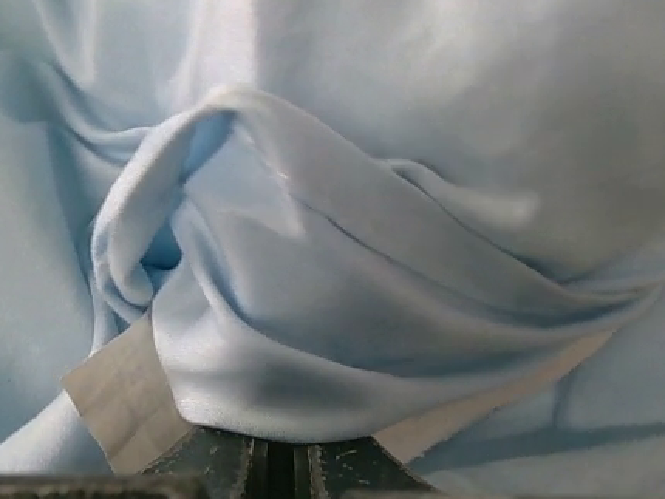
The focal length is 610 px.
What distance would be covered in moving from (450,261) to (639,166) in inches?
1.77

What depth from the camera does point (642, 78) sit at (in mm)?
130

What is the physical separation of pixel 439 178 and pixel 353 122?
2.2 cm

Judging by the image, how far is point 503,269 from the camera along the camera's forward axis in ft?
0.455

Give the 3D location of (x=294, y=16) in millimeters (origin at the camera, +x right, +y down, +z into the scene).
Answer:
(-9, -51, 136)

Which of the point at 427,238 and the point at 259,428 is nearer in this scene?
the point at 259,428

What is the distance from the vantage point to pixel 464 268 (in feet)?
0.450

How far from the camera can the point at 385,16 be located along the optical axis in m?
0.135

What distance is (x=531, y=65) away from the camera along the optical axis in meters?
0.129

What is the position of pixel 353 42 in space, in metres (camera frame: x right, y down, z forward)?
(0.004, -0.045, 0.134)

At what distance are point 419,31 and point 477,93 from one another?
0.73 inches

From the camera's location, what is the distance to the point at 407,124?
0.133 m

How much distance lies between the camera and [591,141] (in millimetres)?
133

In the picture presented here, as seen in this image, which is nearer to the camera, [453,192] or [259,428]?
[259,428]

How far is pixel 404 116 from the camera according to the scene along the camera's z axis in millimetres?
132
